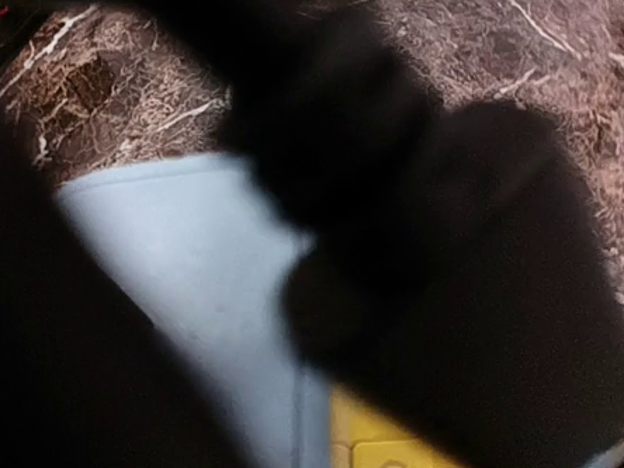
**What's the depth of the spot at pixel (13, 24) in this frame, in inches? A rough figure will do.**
13 inches

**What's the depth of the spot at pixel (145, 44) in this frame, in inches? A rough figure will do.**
12 inches

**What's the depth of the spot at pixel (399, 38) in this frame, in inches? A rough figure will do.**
12 inches

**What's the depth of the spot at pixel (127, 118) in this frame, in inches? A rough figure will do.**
10 inches

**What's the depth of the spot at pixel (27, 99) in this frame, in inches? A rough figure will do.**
11 inches

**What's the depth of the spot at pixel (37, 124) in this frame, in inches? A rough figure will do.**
10 inches

